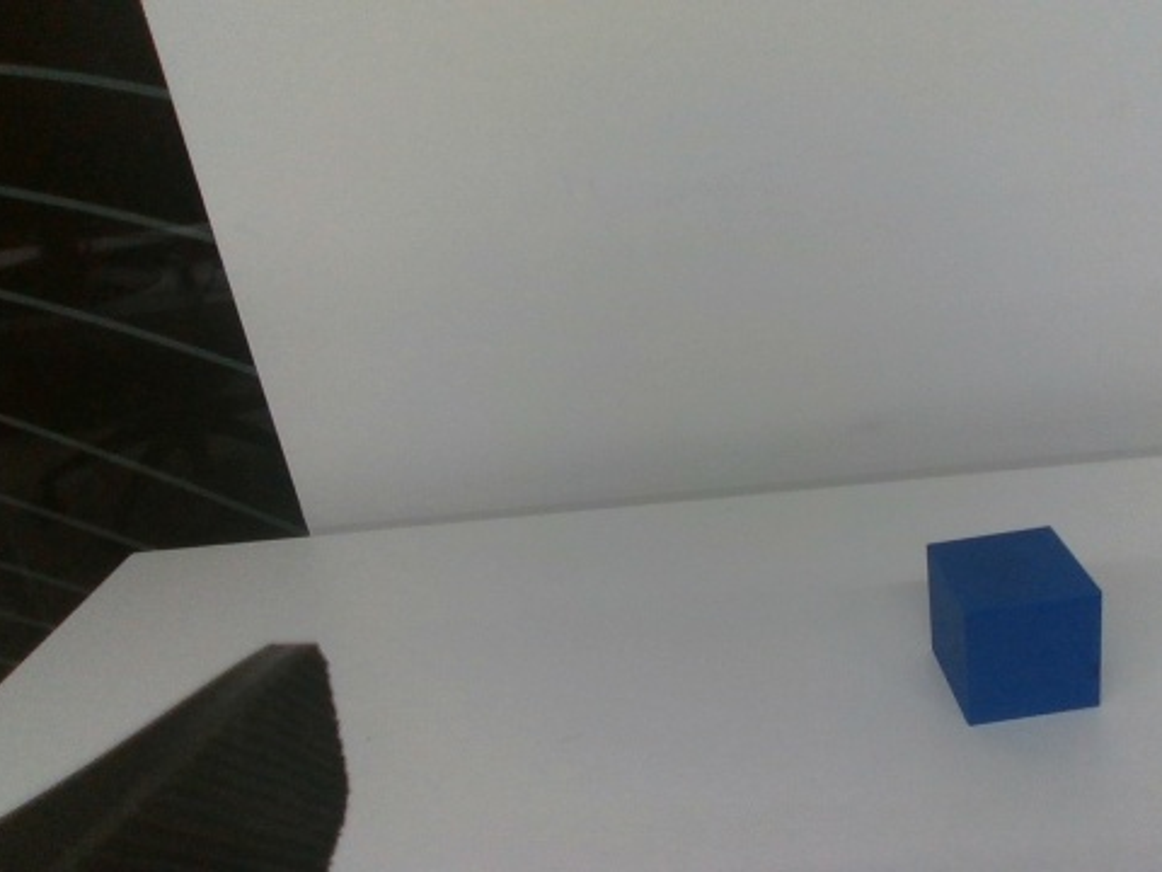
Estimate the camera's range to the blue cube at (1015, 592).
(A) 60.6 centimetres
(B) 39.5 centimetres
B
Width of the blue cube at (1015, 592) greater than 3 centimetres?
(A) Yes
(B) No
A
